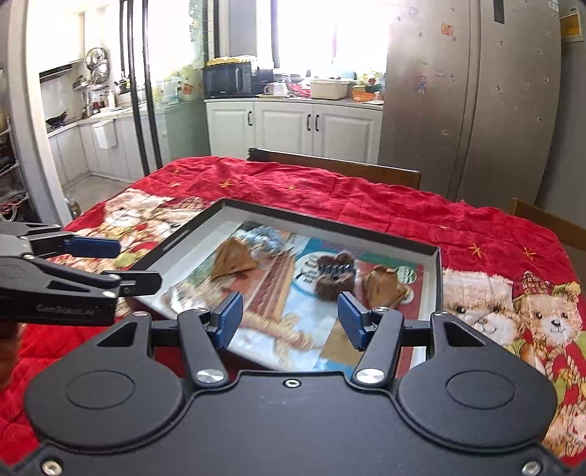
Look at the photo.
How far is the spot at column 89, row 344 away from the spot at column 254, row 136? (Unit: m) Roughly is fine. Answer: 2.02 m.
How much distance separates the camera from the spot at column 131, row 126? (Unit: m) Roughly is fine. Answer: 2.12 m.
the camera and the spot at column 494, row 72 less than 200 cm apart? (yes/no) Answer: Yes.
